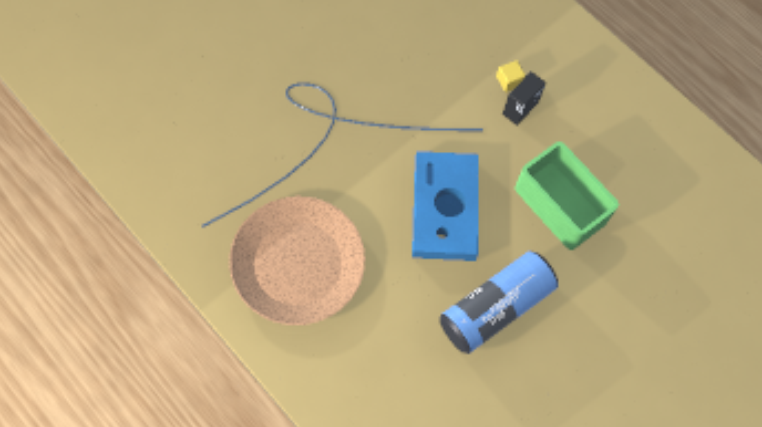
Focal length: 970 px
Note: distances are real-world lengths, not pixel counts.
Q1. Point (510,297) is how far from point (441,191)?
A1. 16.0 cm

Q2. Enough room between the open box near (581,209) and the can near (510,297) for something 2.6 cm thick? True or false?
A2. True

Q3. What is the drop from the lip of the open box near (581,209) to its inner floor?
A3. 5.0 cm

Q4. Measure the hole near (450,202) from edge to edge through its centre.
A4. 3.7 cm

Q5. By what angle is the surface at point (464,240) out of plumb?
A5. 90 deg

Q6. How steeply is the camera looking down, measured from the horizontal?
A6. 69 deg

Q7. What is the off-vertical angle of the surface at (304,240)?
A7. 90 deg

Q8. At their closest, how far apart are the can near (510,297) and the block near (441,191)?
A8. 3.2 cm

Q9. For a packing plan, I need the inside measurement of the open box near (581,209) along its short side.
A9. 5.3 cm

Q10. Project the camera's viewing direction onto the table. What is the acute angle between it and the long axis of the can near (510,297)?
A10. 49 deg

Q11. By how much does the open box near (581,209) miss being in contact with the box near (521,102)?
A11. 5.9 cm

